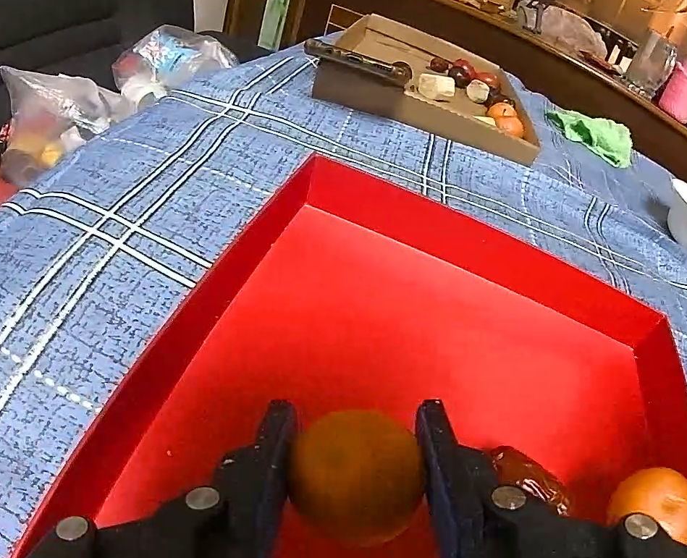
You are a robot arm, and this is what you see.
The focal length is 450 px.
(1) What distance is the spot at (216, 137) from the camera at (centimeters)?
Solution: 26.9 cm
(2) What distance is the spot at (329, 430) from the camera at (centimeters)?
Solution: 10.0 cm
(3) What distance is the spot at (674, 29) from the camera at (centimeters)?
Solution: 71.0 cm
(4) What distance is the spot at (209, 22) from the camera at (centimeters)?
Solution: 130.8 cm
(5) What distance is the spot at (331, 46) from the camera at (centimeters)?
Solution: 29.3 cm
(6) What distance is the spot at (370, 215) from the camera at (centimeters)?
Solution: 24.1 cm
